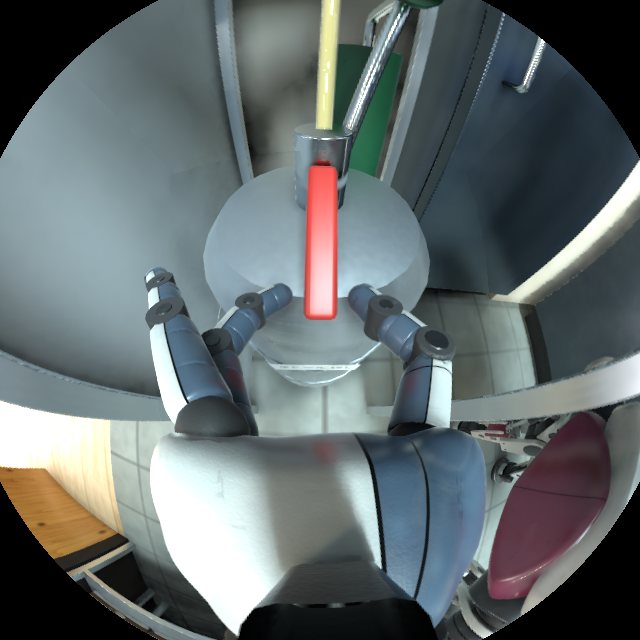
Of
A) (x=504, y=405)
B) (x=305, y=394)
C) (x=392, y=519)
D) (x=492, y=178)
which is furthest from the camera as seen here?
(x=305, y=394)

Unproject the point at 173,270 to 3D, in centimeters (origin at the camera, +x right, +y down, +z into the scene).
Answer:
(-17.2, -5.8, 20.9)

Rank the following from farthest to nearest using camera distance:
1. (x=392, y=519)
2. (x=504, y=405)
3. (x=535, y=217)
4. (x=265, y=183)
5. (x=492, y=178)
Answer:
(x=535, y=217), (x=492, y=178), (x=265, y=183), (x=504, y=405), (x=392, y=519)

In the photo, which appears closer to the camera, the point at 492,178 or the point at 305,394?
the point at 492,178

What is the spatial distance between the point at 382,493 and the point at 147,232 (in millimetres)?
247

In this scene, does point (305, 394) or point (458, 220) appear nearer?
point (458, 220)

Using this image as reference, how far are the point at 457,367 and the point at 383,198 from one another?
61.2 cm

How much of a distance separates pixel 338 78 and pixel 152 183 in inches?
10.59

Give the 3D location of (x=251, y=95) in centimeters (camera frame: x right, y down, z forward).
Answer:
(-12.6, -41.4, 22.8)

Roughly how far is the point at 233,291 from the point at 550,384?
0.241 m

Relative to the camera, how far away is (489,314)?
66.9 cm

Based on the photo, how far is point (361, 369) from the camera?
578mm

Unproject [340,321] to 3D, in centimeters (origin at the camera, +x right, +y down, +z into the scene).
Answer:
(1.5, 0.1, 15.9)

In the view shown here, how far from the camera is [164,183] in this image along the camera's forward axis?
0.519 feet

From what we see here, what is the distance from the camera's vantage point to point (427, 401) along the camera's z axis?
65 mm

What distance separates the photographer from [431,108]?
0.206 meters

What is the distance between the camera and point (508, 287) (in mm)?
525

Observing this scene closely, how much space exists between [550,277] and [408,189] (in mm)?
745

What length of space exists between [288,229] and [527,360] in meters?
1.029

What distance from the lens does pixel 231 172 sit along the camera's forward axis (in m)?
0.331

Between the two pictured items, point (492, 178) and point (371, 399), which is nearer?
point (492, 178)

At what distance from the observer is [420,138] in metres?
0.273

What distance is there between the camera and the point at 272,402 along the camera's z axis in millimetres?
533
